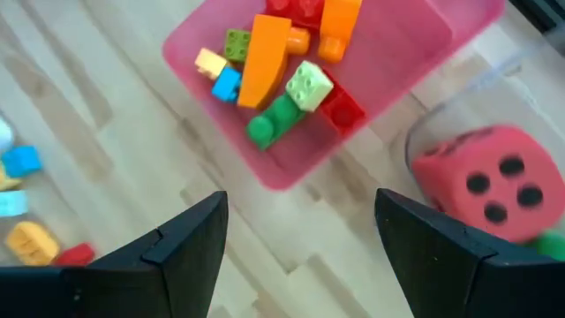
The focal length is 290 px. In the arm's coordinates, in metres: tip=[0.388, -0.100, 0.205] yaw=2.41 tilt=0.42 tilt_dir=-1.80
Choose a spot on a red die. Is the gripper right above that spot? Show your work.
Red die: pixel (490, 180)
Spot straight below the gripper: (331, 177)
Gap right in the image ≈ 0.123 m
Gap up in the image ≈ 0.003 m
Image right, in the arm's axes = (cos(yaw), sin(yaw)) = (cos(2.41), sin(2.41)) = (-0.744, 0.668)
Image up, in the arm's axes = (-sin(yaw), cos(yaw)) = (-0.668, -0.744)
Move = gap right * image right + gap up * image up = 0.123 * (-0.744, 0.668) + 0.003 * (-0.668, -0.744) = (-0.094, 0.080) m
Goal = tip + move = (0.388, -0.100) + (-0.094, 0.080) = (0.294, -0.020) m
Distance to move = sqrt((-0.094)^2 + 0.080^2) = 0.123 m
Lined up (within 0.02 m)? 0.123 >= 0.02, so no
